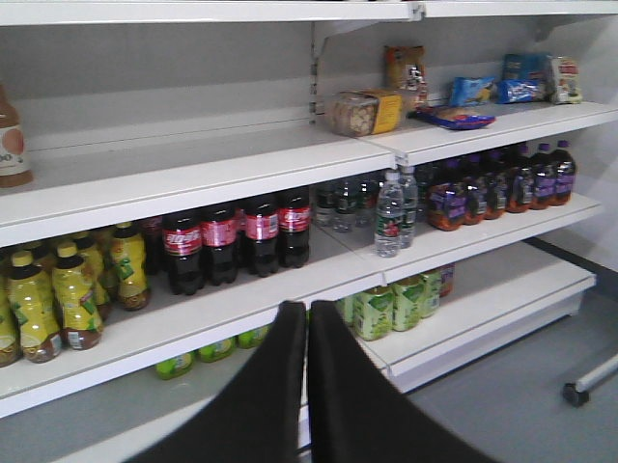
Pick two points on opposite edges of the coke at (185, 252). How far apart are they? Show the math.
Real size ≈ 7.1 cm
Edges: (166, 254), (200, 251)
Apparent size = √((200 − 166)² + (254 − 251)²) = 34 px
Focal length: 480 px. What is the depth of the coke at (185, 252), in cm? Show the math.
Depth = focal length × real size ÷ apparent size = 480 × 7.1 ÷ 34 = 100.2 cm
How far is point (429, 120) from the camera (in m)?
1.296
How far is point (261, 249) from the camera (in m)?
1.088
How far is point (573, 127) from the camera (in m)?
1.317
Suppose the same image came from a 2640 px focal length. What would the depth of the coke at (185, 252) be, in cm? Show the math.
Depth = focal length × real size ÷ apparent size = 2640 × 7.1 ÷ 34 = 551.3 cm
